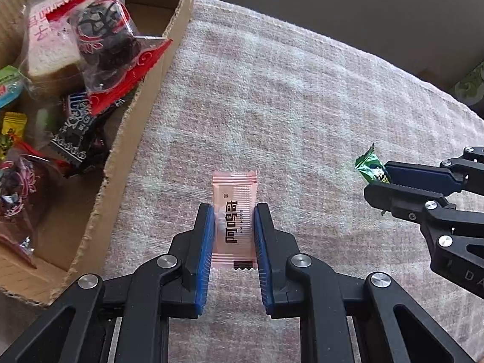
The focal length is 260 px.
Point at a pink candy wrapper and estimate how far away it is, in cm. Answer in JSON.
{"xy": [235, 190], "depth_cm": 12.0}
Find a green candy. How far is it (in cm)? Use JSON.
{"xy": [369, 165], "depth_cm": 15.3}
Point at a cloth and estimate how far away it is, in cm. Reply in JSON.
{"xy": [256, 91], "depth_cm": 21.0}
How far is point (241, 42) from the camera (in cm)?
22.7
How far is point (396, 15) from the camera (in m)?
0.57
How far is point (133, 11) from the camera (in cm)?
21.7
